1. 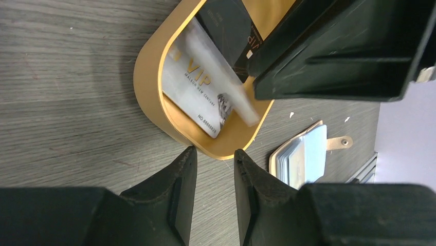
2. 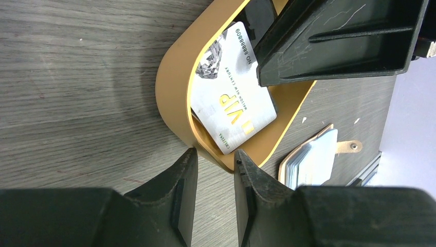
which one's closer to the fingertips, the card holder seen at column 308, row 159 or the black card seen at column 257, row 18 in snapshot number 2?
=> The black card.
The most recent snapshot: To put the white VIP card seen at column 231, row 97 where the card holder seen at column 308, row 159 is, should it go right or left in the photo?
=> Right.
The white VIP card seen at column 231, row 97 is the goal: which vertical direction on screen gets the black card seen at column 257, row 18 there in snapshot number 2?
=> Down.
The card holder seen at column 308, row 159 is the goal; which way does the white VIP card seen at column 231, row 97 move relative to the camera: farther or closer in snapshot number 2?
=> Farther.
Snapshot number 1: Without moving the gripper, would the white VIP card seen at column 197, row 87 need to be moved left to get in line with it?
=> No.
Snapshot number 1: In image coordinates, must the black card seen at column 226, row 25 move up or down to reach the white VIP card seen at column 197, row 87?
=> Down.
